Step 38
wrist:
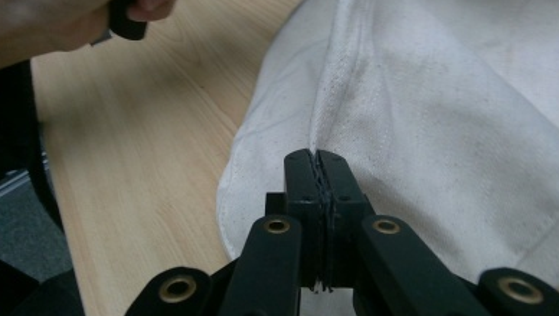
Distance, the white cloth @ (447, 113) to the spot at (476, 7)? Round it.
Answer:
11cm
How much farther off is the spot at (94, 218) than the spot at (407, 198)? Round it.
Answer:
6cm
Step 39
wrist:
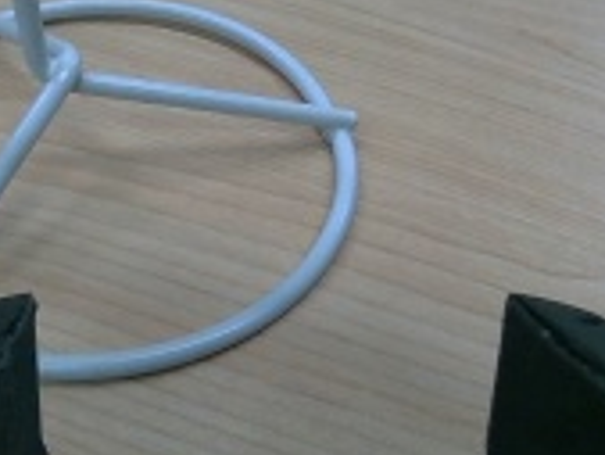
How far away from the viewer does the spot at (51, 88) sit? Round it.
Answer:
17cm
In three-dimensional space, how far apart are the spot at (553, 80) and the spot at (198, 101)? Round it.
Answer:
11cm
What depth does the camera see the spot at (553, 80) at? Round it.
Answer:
24cm
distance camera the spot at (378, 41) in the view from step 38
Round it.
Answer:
15cm
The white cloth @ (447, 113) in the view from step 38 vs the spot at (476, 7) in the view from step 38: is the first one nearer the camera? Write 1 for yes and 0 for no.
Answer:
1
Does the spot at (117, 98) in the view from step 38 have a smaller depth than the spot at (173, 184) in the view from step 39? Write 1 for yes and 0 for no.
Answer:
0
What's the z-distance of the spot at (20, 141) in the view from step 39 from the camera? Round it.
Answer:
16cm
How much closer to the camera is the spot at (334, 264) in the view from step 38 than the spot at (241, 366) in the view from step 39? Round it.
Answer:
8cm
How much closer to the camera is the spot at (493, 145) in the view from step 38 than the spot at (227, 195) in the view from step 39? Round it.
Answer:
6cm
